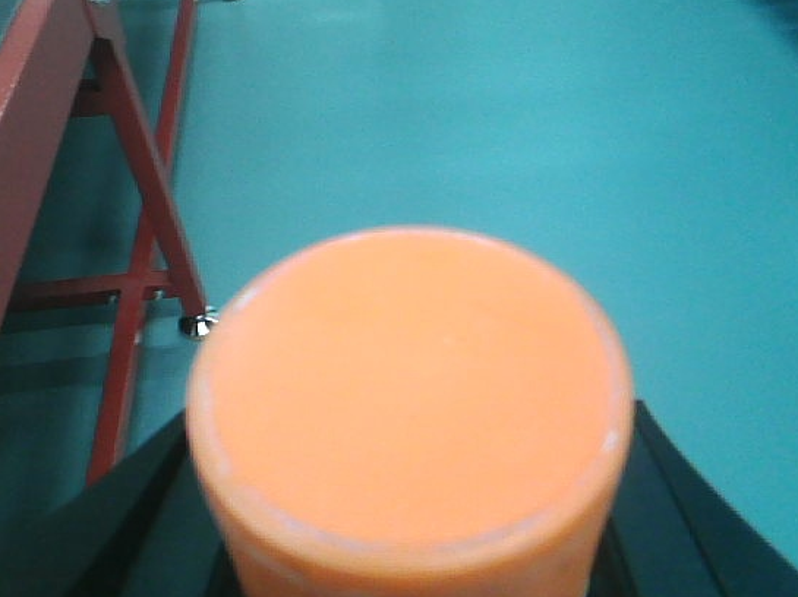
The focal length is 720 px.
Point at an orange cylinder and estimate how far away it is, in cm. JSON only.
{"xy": [409, 392], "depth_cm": 8.9}
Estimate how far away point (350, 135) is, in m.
1.752
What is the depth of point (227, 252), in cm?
150.1
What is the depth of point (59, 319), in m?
1.381
